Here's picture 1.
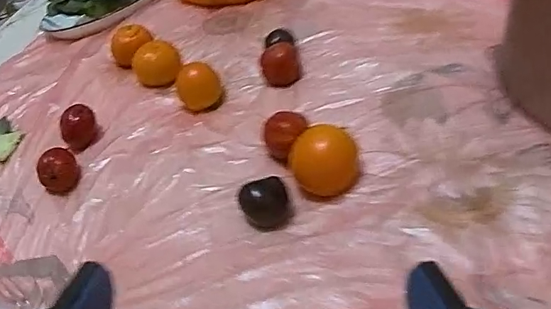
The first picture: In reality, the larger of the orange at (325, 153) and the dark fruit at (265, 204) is the orange.
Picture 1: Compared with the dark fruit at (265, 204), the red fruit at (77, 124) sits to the left in the photo.
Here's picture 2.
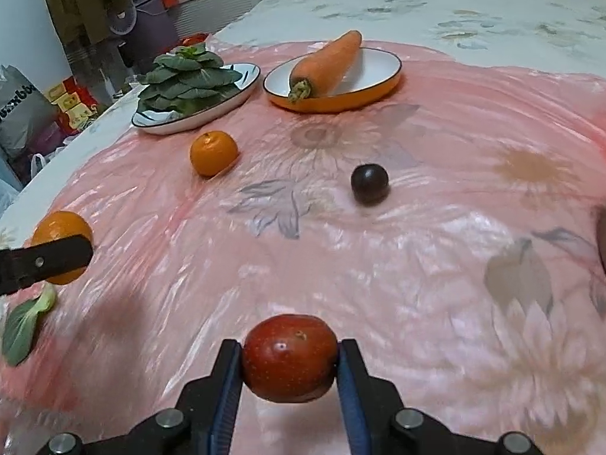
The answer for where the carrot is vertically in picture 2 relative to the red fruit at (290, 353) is up.
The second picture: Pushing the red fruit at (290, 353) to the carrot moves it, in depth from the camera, farther
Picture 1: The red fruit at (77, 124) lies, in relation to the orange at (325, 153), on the left side of it in the image.
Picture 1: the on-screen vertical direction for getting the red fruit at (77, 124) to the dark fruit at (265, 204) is down
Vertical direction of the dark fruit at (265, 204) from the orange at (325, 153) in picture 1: down
